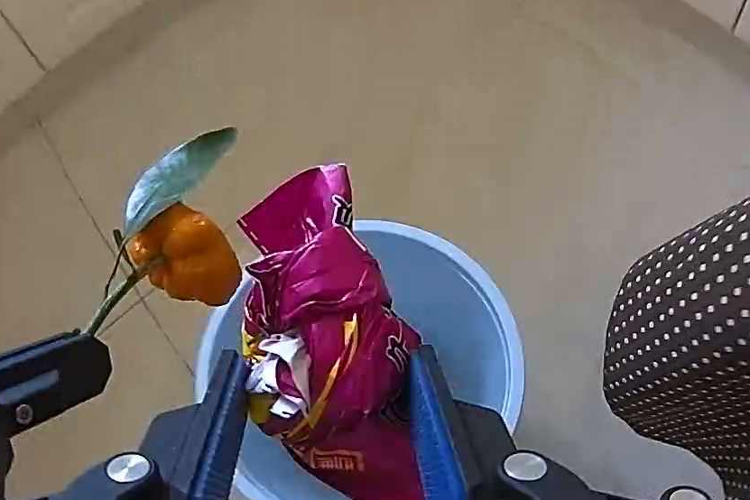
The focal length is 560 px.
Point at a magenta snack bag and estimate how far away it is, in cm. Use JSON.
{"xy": [325, 345], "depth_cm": 10.8}
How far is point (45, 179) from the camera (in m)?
0.865
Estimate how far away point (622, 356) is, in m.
0.316
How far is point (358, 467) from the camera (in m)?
0.109
